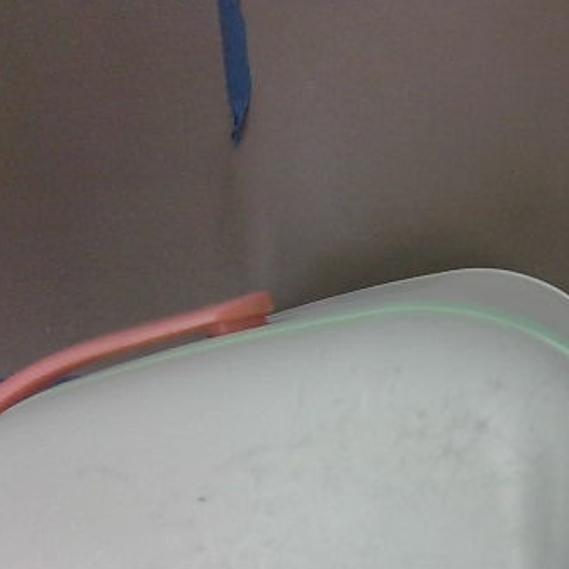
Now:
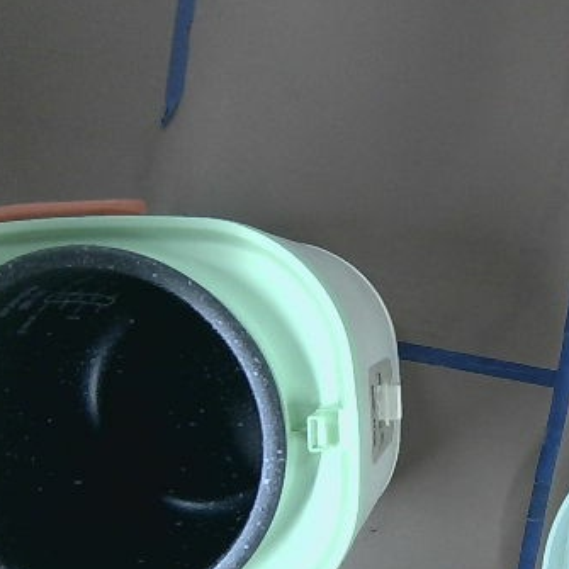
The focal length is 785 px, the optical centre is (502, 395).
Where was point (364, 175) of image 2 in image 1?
[525, 145]
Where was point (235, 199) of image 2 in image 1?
[354, 220]
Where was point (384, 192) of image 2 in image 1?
[558, 162]
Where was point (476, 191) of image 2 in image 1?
out of view
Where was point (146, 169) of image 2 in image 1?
[228, 205]
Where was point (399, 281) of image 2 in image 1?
out of view
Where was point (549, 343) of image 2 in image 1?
out of view
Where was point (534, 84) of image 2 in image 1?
out of view
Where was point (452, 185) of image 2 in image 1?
out of view
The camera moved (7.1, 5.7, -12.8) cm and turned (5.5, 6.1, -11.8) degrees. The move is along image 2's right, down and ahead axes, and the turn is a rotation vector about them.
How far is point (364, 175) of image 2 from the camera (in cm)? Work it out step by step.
In image 1: (525, 145)
Lens distortion: small
Without the rotation = (525, 145) rotated by (-5.5, -6.1, 11.8) degrees = (484, 227)
Disparity in x = 484 − 364 = 120 px
Pixels from centre = 484 − 502 = -18 px
Depth = (focal length × move right − pixels from centre × move ahead) ÷ disparity = (785 × 7.1 − (-18) × (-12.8)) ÷ 120 = (5573.5 − 230.4) ÷ 120 = 5343.1 ÷ 120 = 44.5 cm
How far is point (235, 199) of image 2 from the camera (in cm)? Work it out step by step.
In image 1: (354, 220)
Lens distortion: small
Without the rotation = (354, 220) rotated by (-5.5, -6.1, 11.8) degrees = (301, 259)
Disparity in x = 301 − 235 = 66 px
Pixels from centre = 301 − 502 = -201 px
Depth = (focal length × move right − pixels from centre × move ahead) ÷ disparity = (785 × 7.1 − (-201) × (-12.8)) ÷ 66 = (5573.5 − 2572.8) ÷ 66 = 3000.7 ÷ 66 = 45.5 cm
